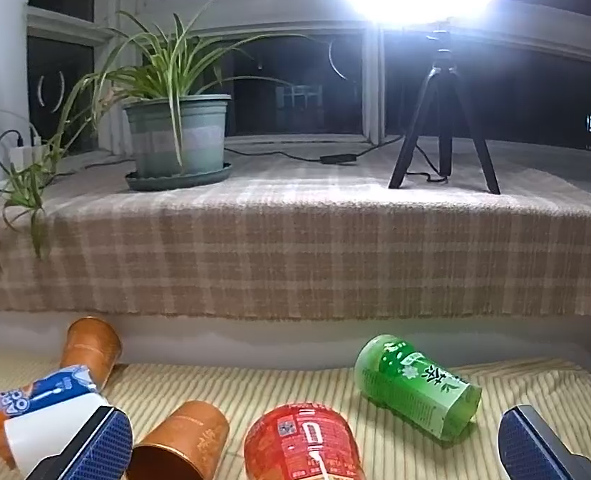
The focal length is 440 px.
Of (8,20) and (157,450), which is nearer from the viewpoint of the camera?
(157,450)

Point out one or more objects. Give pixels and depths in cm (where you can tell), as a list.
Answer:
- copper cup [180,468]
- green cup [417,384]: 36.6 cm

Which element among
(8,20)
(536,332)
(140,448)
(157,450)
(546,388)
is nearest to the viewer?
(140,448)

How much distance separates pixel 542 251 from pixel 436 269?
5.00 inches

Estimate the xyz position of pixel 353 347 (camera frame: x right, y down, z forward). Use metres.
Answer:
(0.067, 0.122, 0.488)

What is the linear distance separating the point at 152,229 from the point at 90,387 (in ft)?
0.603

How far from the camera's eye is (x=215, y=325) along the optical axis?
1.633 ft

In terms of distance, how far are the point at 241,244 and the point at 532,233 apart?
317 mm

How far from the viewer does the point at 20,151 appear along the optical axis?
0.667 metres

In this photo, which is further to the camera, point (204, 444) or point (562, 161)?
point (562, 161)

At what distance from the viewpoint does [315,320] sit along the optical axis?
48.4 centimetres

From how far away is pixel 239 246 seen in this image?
0.464m

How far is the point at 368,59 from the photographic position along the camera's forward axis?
3.615 feet

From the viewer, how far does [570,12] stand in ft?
3.290

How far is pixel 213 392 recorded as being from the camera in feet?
1.484

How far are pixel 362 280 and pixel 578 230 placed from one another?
25.7cm

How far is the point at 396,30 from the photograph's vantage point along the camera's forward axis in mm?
1079

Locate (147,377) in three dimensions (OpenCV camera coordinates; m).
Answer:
(-0.176, 0.159, 0.480)
